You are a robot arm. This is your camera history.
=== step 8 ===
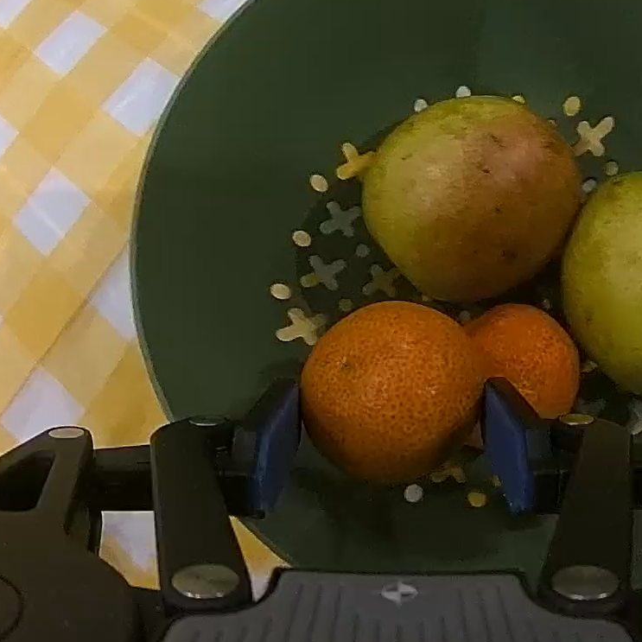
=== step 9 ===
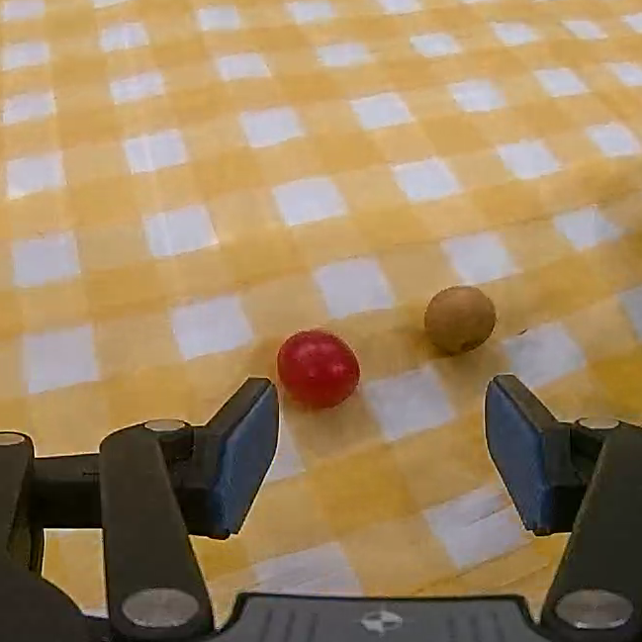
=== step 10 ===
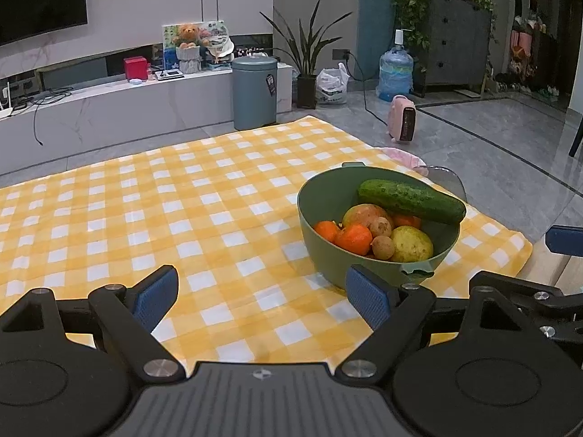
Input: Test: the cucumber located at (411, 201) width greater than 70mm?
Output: No
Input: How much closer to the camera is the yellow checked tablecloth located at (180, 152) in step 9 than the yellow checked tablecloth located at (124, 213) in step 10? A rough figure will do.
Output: 143mm
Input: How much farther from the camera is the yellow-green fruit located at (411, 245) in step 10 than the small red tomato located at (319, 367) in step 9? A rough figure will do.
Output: 88mm
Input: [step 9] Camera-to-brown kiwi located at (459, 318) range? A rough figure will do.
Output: 288mm
